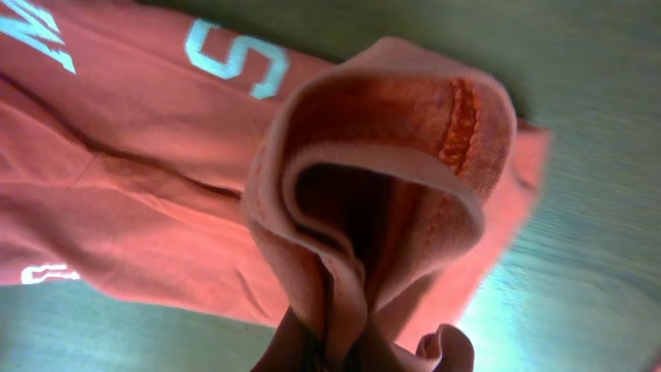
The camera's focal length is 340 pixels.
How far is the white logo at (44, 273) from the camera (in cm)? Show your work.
Real size: about 3.7 cm
Endpoints: (20, 275), (75, 271)
Apparent size = sqrt((75 - 20)^2 + (275 - 271)^2) = 55 px
Distance from the camera = focal length * real size / apparent size = 340 * 3.7 / 55 = 22.9 cm
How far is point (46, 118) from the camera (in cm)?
19.0
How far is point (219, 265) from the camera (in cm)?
22.5
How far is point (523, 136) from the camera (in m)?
0.187
